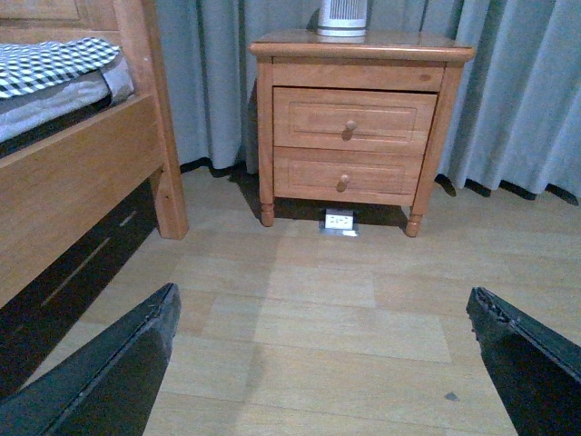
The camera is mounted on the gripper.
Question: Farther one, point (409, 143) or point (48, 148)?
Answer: point (409, 143)

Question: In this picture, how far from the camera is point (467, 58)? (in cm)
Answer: Somewhere near 74.6 cm.

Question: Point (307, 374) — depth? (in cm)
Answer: Approximately 64.6 cm.

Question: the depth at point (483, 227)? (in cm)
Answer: I'd estimate 106.5 cm.

